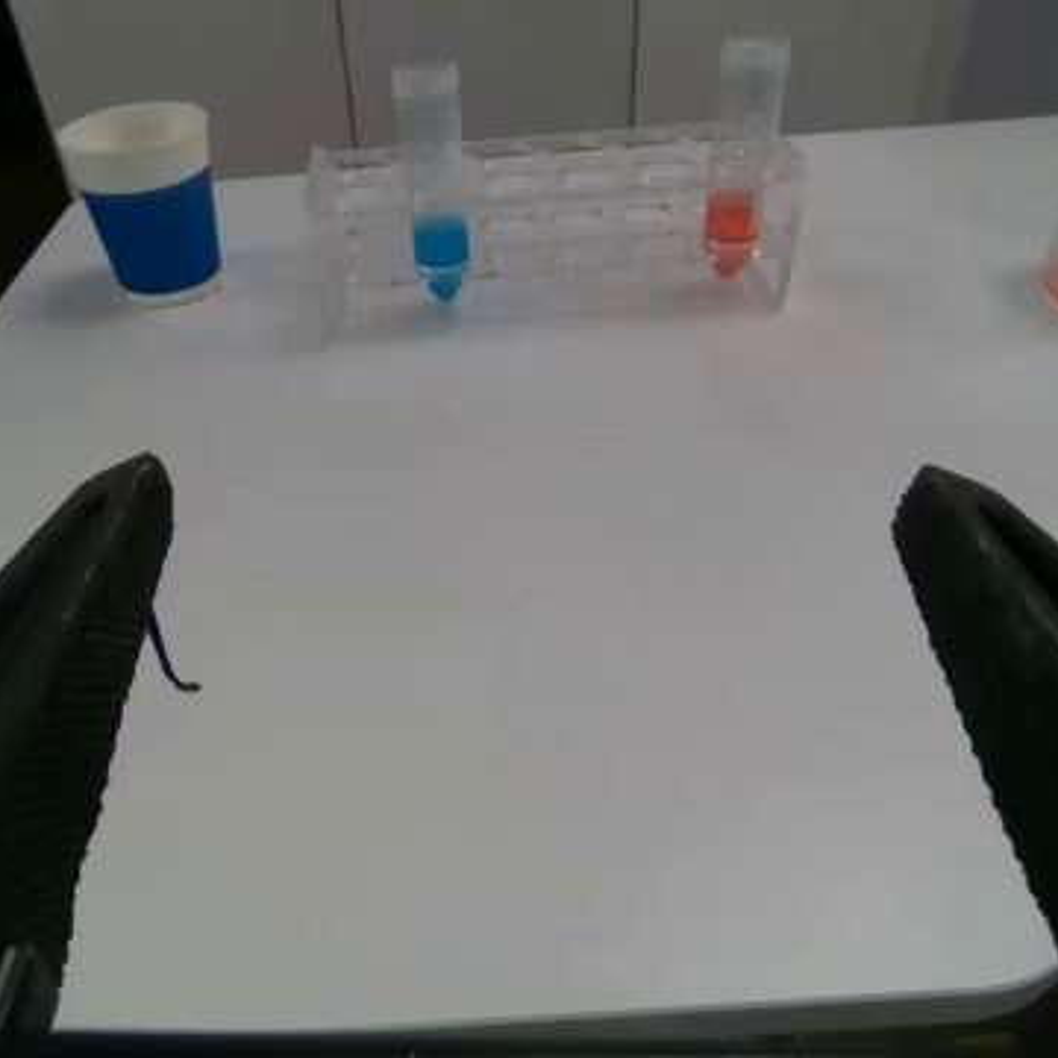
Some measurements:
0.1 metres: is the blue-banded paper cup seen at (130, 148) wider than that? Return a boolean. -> False
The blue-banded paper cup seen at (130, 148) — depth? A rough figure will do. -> 47 centimetres
